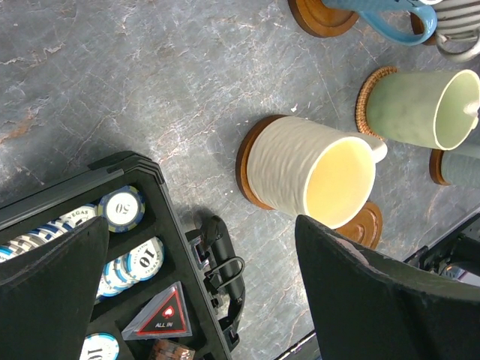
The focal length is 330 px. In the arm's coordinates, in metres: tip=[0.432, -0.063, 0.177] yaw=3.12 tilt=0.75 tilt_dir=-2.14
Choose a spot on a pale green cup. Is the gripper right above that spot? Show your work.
Pale green cup: at (422, 105)
Where the gripper would land: (136, 170)
Error right in the image ≈ 0.307 m
Error up in the image ≈ 0.045 m
Image right, in the arm's axes = (cos(yaw), sin(yaw)) = (cos(3.12), sin(3.12)) = (-1.000, 0.022)
Image up, in the arm's axes = (-sin(yaw), cos(yaw)) = (-0.022, -1.000)
Move = error right · image right + error up · image up = 0.307 · (-1.000, 0.022) + 0.045 · (-0.022, -1.000) = (-0.308, -0.038) m
Target = tip + move = (0.432, -0.063) + (-0.308, -0.038) = (0.124, -0.101) m
Length of the move = √((-0.308)² + (-0.038)²) = 0.310 m
Lined up (within 0.02 m)? 0.310 ≥ 0.02, so no
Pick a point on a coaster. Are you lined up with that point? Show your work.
Coaster: at (382, 71)
Where the gripper would land: (136, 170)
Error right in the image ≈ 0.337 m
Error up in the image ≈ 0.084 m
Image right, in the arm's axes = (cos(yaw), sin(yaw)) = (cos(3.12), sin(3.12)) = (-1.000, 0.022)
Image up, in the arm's axes = (-sin(yaw), cos(yaw)) = (-0.022, -1.000)
Move = error right · image right + error up · image up = 0.337 · (-1.000, 0.022) + 0.084 · (-0.022, -1.000) = (-0.339, -0.077) m
Target = tip + move = (0.432, -0.063) + (-0.339, -0.077) = (0.093, -0.140) m
Length of the move = √((-0.339)² + (-0.077)²) = 0.348 m
Lined up (within 0.02 m)? 0.348 ≥ 0.02, so no
